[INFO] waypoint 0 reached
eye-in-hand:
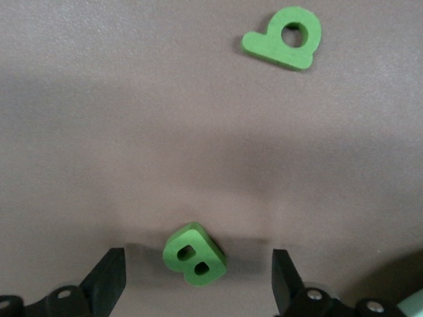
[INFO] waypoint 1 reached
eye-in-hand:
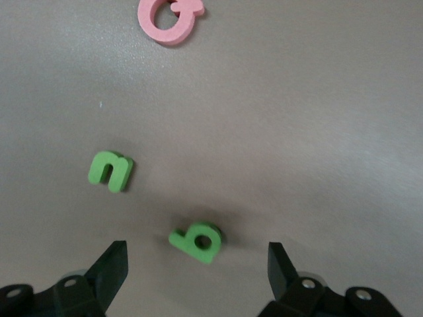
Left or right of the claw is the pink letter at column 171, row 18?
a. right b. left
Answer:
b. left
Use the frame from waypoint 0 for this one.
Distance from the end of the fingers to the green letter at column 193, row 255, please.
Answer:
1.8 cm
